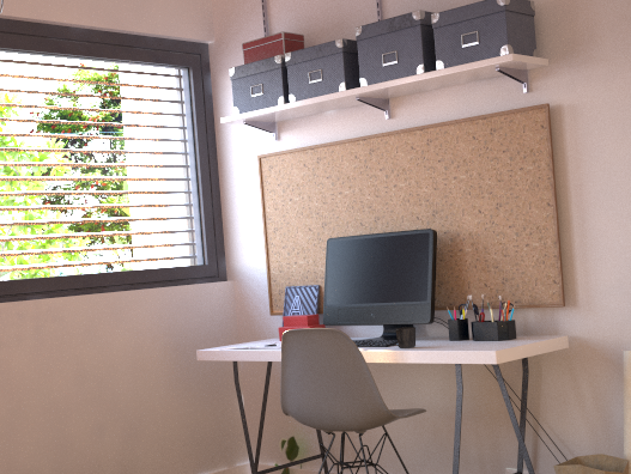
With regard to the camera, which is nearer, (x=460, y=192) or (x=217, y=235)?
(x=460, y=192)

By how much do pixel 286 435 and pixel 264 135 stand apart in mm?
1556

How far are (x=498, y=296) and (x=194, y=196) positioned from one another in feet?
5.88

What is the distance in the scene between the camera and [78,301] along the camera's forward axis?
4.88 meters

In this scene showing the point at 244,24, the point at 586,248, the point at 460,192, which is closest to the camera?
the point at 586,248

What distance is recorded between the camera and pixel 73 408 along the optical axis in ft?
15.8

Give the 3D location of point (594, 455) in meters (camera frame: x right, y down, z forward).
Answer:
(1.06, 0.84, 4.18)

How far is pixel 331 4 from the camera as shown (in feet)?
17.1

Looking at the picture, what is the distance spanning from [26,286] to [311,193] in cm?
147

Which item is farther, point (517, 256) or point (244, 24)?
point (244, 24)

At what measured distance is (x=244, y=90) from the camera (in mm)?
5190

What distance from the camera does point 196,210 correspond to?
5619 millimetres

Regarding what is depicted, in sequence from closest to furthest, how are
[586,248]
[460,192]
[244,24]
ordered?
[586,248] < [460,192] < [244,24]

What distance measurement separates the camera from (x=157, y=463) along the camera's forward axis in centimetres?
518

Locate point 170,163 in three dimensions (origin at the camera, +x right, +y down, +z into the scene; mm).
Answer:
(-755, -385, 5501)

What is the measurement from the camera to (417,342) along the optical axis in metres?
4.59

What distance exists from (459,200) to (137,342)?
1.69 m

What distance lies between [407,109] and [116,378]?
1865 millimetres

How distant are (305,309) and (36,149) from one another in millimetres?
1525

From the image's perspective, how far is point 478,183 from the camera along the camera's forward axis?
184 inches

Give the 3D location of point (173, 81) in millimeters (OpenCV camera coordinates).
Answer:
(-749, -816, 5559)

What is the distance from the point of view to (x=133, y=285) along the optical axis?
5.22 m

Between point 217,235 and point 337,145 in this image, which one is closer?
point 337,145
